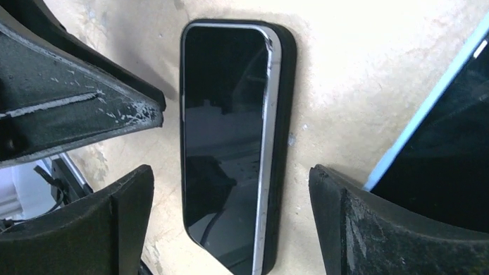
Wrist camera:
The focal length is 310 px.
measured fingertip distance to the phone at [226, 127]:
31 mm
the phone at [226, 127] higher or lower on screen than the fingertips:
higher
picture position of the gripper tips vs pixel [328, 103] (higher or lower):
lower
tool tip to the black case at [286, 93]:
46 mm
